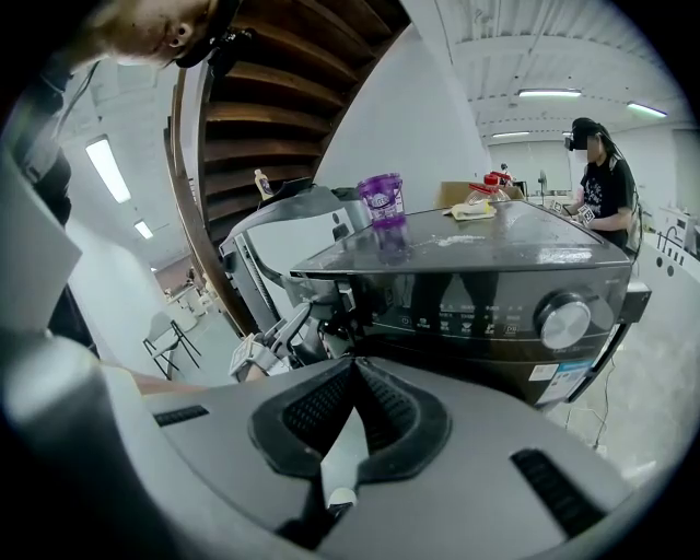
Tell me the distance between the camera and pixel (202, 300). Answer in a sentence. The depth is 3.14 m.
Tell me the distance from the viewpoint to pixel (205, 314). Tell me briefly. Around 3.18 m.
What's the distance to pixel (272, 139) from the camera position? Tell me briefly. Around 1.06 m.
Pixel (272, 139) is how far from pixel (429, 220)? Tell me briefly. approx 1.48 m
Which of pixel (359, 283) and pixel (352, 140) is the camera farther from? Tell me briefly. Probably pixel (352, 140).
